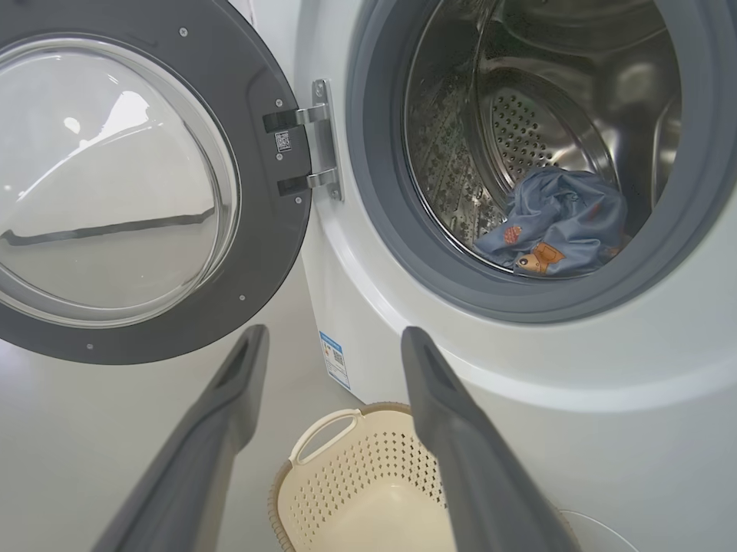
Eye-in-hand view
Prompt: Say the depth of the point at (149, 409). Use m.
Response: 0.709 m

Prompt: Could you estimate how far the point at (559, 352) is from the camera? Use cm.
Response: 36.3 cm

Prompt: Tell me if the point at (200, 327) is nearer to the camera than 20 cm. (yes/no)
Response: no

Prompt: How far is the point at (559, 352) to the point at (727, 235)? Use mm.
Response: 156 mm

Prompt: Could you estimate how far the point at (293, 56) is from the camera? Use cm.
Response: 44.7 cm

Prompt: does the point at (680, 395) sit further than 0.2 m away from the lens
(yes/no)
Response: yes

